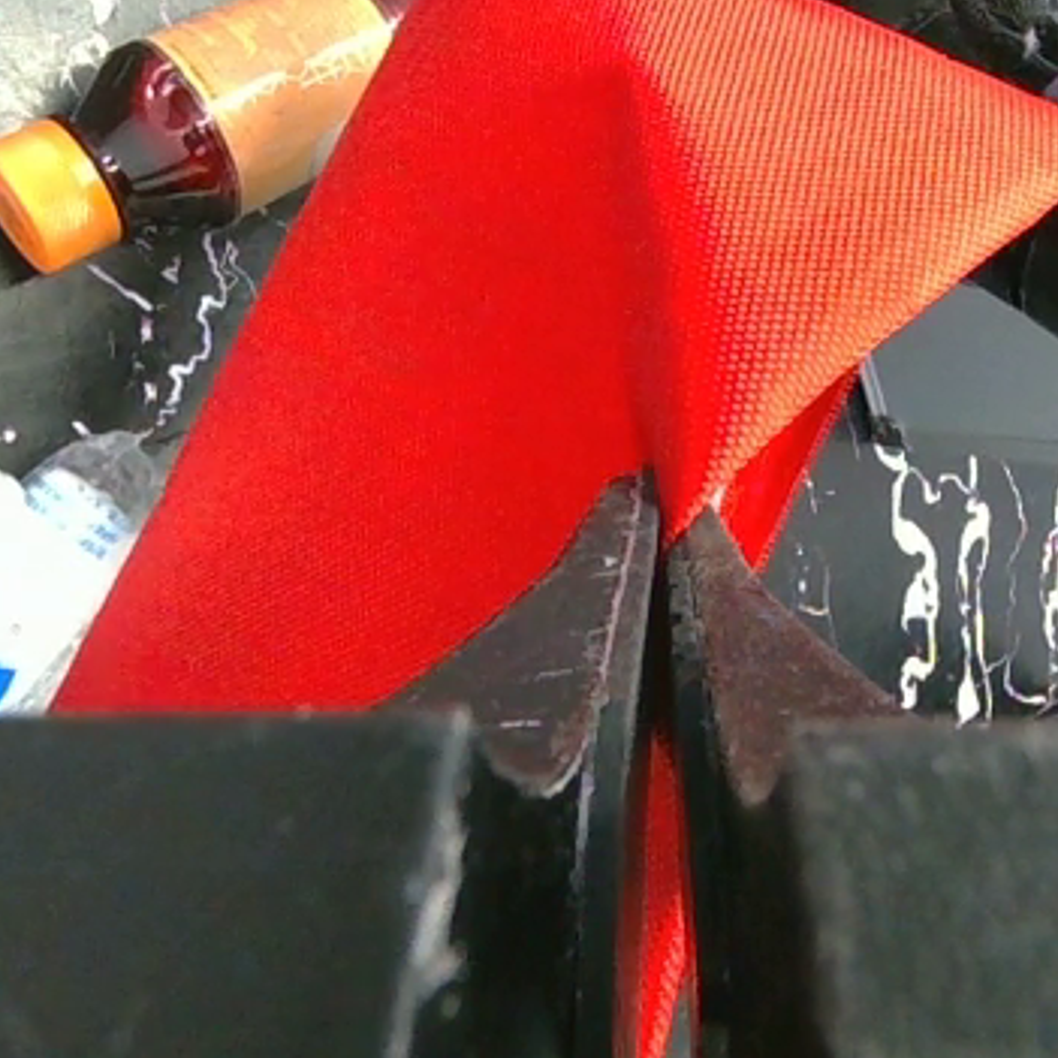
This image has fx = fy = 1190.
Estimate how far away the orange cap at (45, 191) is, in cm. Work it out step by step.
True size ≈ 2.8 cm
Edge pixels: (15, 131), (80, 260)
Size in pixels = √((80 - 15)² + (260 - 131)²) = 144 px
Distance = focal length × true size / size in pixels = 1190 × 2.8 / 144 = 23.1 cm
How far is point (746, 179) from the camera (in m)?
0.149
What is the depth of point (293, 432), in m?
0.173
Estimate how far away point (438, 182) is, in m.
0.172
